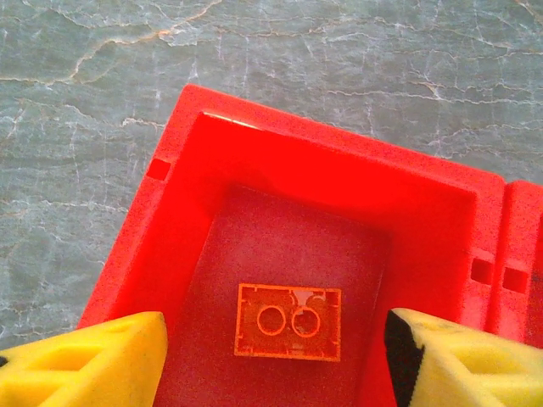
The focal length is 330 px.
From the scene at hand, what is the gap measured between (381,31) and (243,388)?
233 mm

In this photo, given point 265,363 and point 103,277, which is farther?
point 265,363

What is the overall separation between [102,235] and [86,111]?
81 millimetres

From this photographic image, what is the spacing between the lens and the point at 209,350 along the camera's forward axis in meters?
0.169

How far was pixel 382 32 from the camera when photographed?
0.222 meters

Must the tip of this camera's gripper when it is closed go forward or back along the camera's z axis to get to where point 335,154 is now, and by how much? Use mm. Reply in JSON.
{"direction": "forward", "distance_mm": 25}

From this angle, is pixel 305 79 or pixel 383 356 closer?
pixel 383 356

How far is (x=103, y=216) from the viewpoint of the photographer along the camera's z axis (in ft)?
0.626

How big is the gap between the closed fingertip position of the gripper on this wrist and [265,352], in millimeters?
56

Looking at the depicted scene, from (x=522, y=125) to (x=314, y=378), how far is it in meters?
0.195

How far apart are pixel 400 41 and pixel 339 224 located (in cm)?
13.4

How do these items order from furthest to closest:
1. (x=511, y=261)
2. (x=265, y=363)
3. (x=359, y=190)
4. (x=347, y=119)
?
(x=347, y=119) > (x=265, y=363) > (x=359, y=190) > (x=511, y=261)

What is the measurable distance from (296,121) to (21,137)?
0.600 feet

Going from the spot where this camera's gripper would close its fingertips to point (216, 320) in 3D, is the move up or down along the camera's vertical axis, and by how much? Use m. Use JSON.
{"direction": "down", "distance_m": 0.025}

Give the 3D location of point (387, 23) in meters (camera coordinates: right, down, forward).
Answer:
(0.081, -0.123, 0.224)

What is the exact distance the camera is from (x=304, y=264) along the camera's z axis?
18.0 cm

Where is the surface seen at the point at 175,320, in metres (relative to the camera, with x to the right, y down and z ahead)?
(-0.046, 0.058, 0.167)

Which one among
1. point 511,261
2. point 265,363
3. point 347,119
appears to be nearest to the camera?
point 511,261

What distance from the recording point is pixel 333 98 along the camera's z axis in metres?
0.209

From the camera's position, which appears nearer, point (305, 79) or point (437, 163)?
point (437, 163)

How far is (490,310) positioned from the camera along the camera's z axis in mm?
102

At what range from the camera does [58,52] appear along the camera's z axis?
8.60 inches

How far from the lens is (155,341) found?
0.089 metres

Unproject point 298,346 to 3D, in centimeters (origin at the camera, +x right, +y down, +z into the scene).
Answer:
(1.3, 6.1, 14.4)

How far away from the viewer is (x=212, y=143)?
0.135m

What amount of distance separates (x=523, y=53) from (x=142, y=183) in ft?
0.827

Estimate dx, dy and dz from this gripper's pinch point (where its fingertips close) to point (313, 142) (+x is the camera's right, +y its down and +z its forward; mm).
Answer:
(15, -56, 22)
